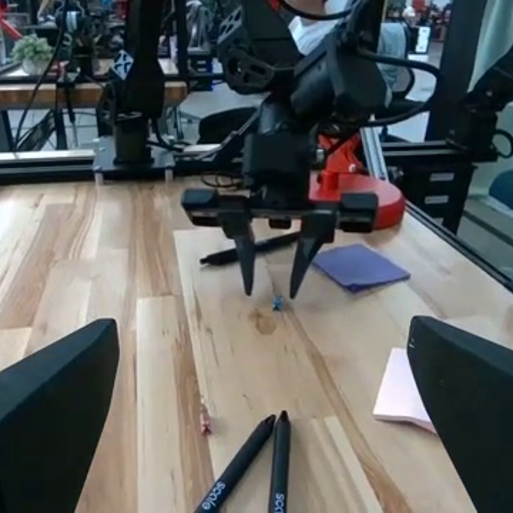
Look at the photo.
The clip at column 277, row 301 appears at a camera distance of forty-three centimetres.
The left/right displacement of the clip at column 277, row 301 relative to the tool tip is three centimetres to the right.
